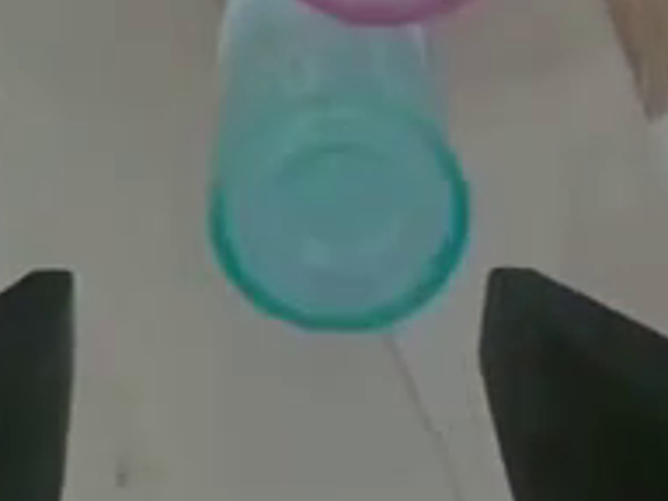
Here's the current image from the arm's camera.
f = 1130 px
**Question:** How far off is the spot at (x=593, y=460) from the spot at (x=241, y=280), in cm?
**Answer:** Approx. 3.2 centimeters

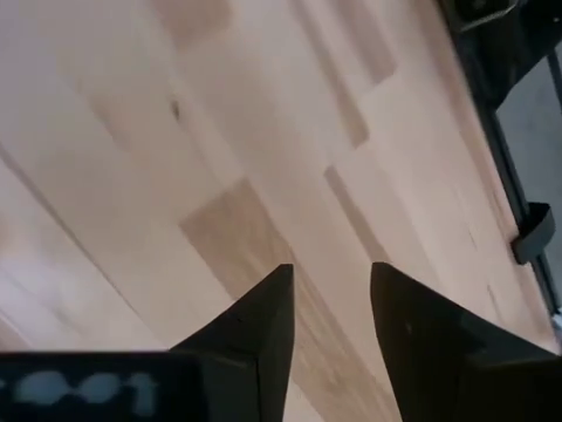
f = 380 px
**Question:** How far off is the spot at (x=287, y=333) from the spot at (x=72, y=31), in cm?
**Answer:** Approx. 17.4 centimeters

